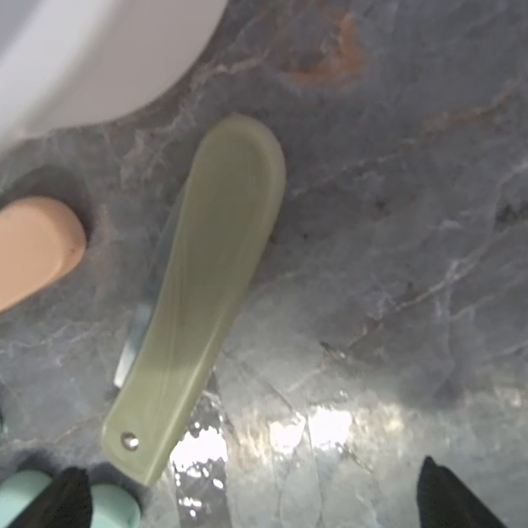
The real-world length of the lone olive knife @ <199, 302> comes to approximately 10.2 centimeters.
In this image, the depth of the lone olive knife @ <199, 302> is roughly 11.5 centimeters.
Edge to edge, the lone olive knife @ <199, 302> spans 2.5 centimeters.
